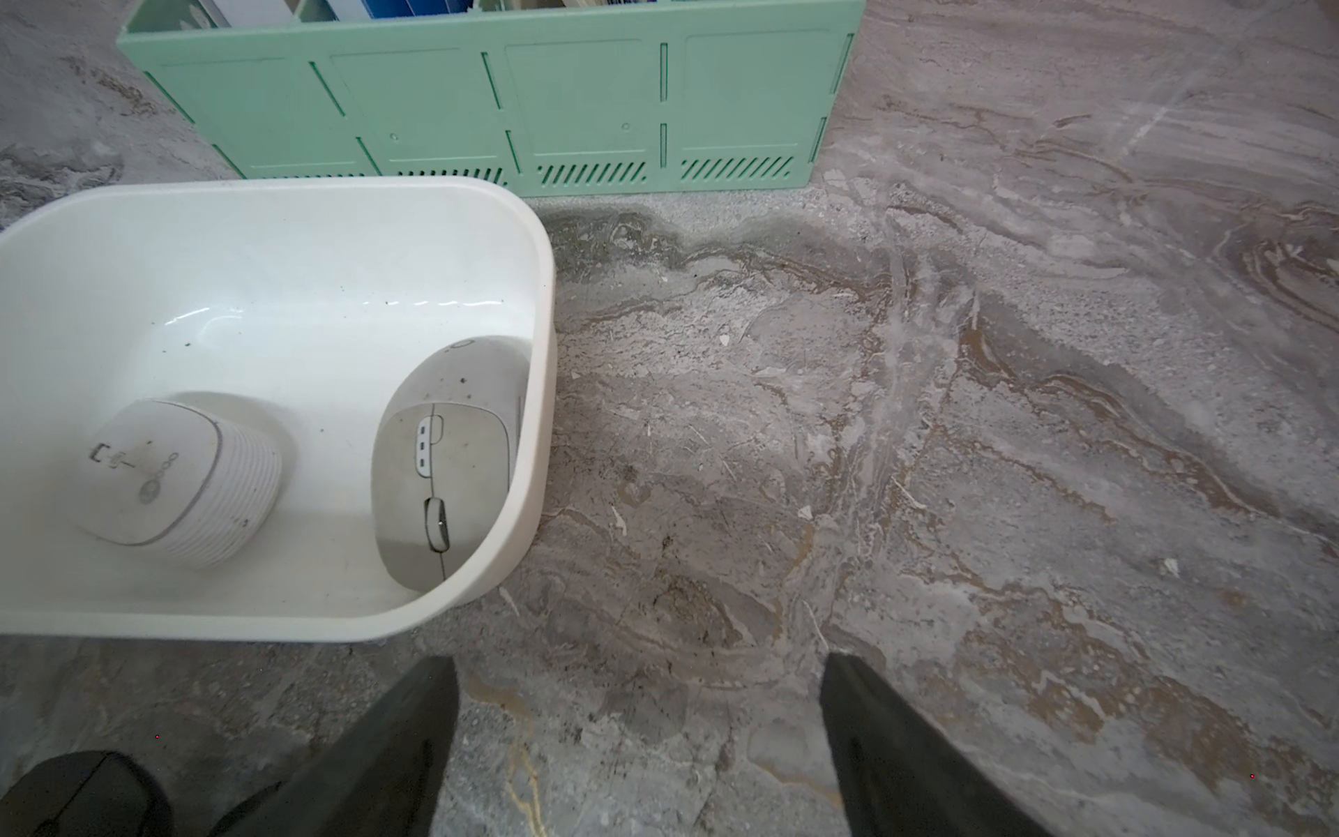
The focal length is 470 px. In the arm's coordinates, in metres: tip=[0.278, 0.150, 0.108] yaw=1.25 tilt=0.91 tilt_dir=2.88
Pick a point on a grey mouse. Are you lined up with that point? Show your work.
Grey mouse: at (443, 451)
Going straight down, the gripper lands at: (675, 668)
Gap right in the image ≈ -0.086 m
Gap up in the image ≈ 0.069 m
Image right, in the arm's axes = (cos(yaw), sin(yaw)) = (cos(1.25), sin(1.25)) = (0.315, 0.949)
Image up, in the arm's axes = (-sin(yaw), cos(yaw)) = (-0.949, 0.315)
Move = gap right × image right + gap up × image up = -0.086 × (0.315, 0.949) + 0.069 × (-0.949, 0.315) = (-0.093, -0.060) m
New position = tip + move = (0.278, 0.150) + (-0.093, -0.060) = (0.185, 0.090) m
Length of the move = √((-0.093)² + (-0.060)²) = 0.111 m
Lined up (within 0.02 m)? 0.111 ≥ 0.02, so no
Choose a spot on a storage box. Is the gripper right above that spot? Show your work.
Storage box: at (644, 97)
Going straight down, the gripper lands at: (675, 668)
Gap right in the image ≈ -0.009 m
Gap up in the image ≈ 0.231 m
Image right, in the arm's axes = (cos(yaw), sin(yaw)) = (cos(1.25), sin(1.25)) = (0.315, 0.949)
Image up, in the arm's axes = (-sin(yaw), cos(yaw)) = (-0.949, 0.315)
Move = gap right × image right + gap up × image up = -0.009 × (0.315, 0.949) + 0.231 × (-0.949, 0.315) = (-0.222, 0.064) m
New position = tip + move = (0.278, 0.150) + (-0.222, 0.064) = (0.056, 0.214) m
Length of the move = √((-0.222)² + 0.064²) = 0.231 m
Lined up (within 0.02 m)? 0.231 ≥ 0.02, so no
